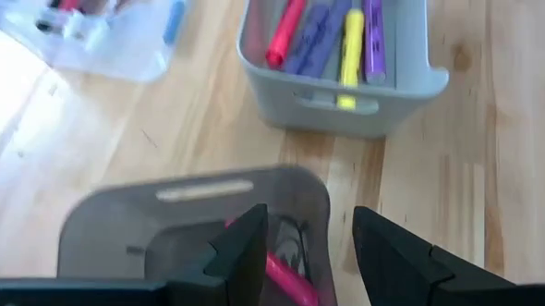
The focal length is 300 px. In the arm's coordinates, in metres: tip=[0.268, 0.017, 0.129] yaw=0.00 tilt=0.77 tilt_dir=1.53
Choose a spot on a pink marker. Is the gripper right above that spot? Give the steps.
Pink marker: pixel (287, 283)
Going straight down, the gripper lands at: (295, 264)
Offset right in the image ≈ -0.007 m
Offset up in the image ≈ -0.014 m
Image right, in the arm's axes = (cos(yaw), sin(yaw)) = (cos(0.00), sin(0.00)) = (1.000, 0.000)
Image up, in the arm's axes = (-sin(yaw), cos(yaw)) = (0.000, 1.000)
Move = offset right × image right + offset up × image up = -0.007 × (1.000, 0.000) + (-0.014) × (0.000, 1.000) = (-0.007, -0.014) m
Target = tip + move = (0.268, 0.017) + (-0.007, -0.014) = (0.261, 0.003) m
Length of the move = √((-0.007)² + (-0.014)²) = 0.016 m
Lined up (within 0.02 m)? 0.016 < 0.02, so yes
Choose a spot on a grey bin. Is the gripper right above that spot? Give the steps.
Grey bin: pixel (347, 92)
Going straight down, the gripper lands at: (295, 264)
Offset right in the image ≈ 0.029 m
Offset up in the image ≈ 0.096 m
Image right, in the arm's axes = (cos(yaw), sin(yaw)) = (cos(0.00), sin(0.00)) = (1.000, 0.000)
Image up, in the arm's axes = (-sin(yaw), cos(yaw)) = (0.000, 1.000)
Move = offset right × image right + offset up × image up = 0.029 × (1.000, 0.000) + 0.096 × (0.000, 1.000) = (0.029, 0.096) m
Target = tip + move = (0.268, 0.017) + (0.029, 0.096) = (0.297, 0.113) m
Length of the move = √(0.029² + 0.096²) = 0.100 m
Lined up (within 0.02 m)? 0.100 ≥ 0.02, so no
